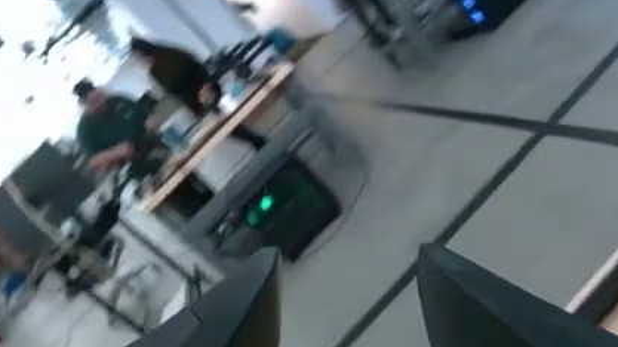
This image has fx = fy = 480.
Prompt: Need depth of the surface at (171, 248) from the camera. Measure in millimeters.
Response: around 3264mm

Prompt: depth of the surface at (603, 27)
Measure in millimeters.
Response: around 2485mm

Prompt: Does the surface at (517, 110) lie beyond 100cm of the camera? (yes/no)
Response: yes

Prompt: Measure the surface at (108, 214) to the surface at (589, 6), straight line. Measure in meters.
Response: around 3.083m

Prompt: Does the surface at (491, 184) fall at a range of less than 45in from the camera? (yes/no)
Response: no

